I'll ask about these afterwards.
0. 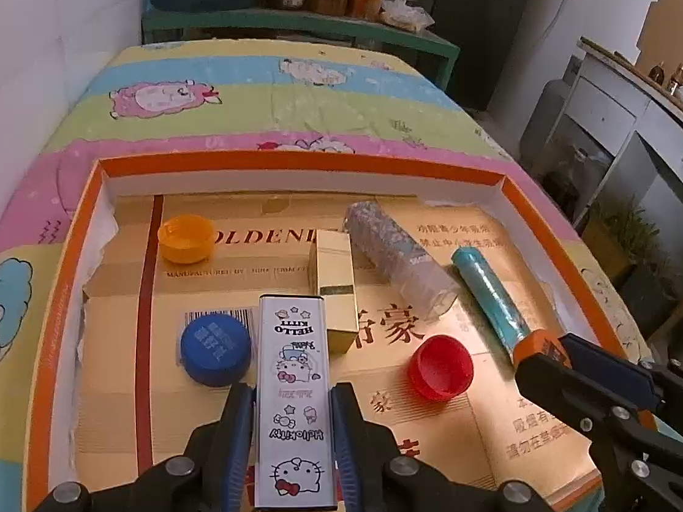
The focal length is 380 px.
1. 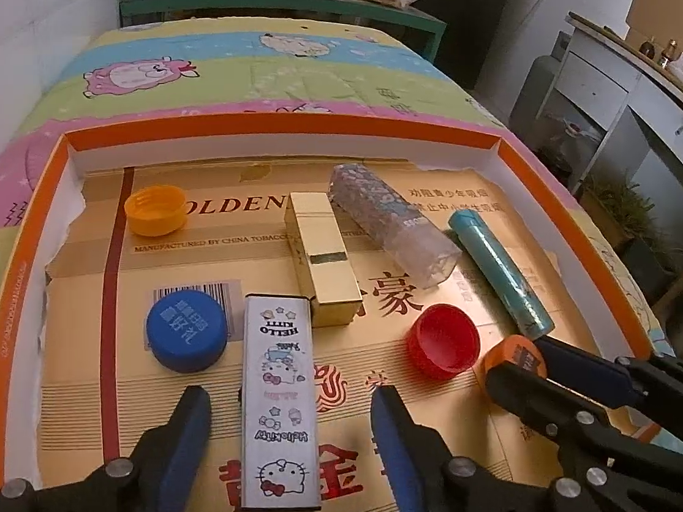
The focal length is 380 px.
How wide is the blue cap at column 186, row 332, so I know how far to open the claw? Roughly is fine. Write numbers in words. three centimetres
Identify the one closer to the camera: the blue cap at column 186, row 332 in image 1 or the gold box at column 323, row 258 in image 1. the blue cap
